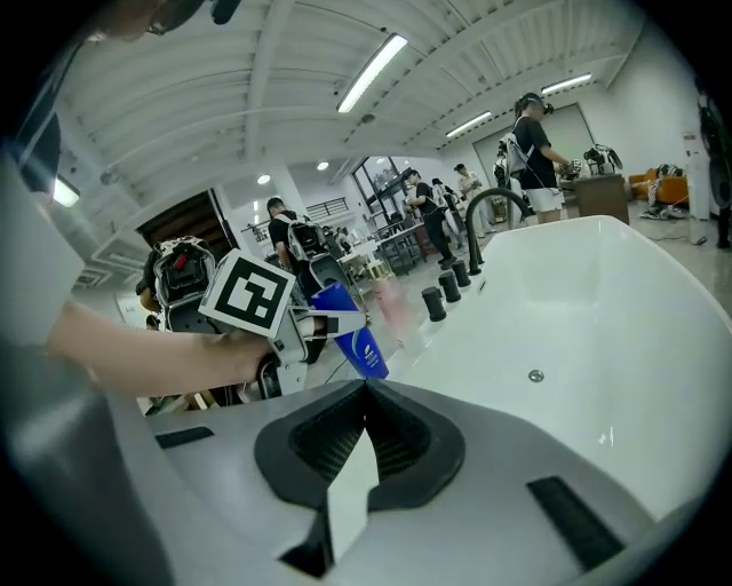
(1) what depth is the spot at pixel (279, 155) at
(in centimetres)
Solution: 209
(2) For this image, determine the depth of the spot at pixel (349, 316). (in centimetres)
Solution: 21
(3) Quick check: how far is the spot at pixel (364, 347) from the spot at pixel (288, 180), in centimetres?
Solution: 288
(4) How far apart, point to point, are the spot at pixel (444, 332) and the spot at pixel (349, 316), in centimetres?
Solution: 28
(5) Q: distance between the spot at pixel (279, 155) and the spot at pixel (230, 355), in centimetres?
Solution: 318
(6) Find the distance between the spot at pixel (230, 355) and the camera. (in centimetres)
Solution: 14
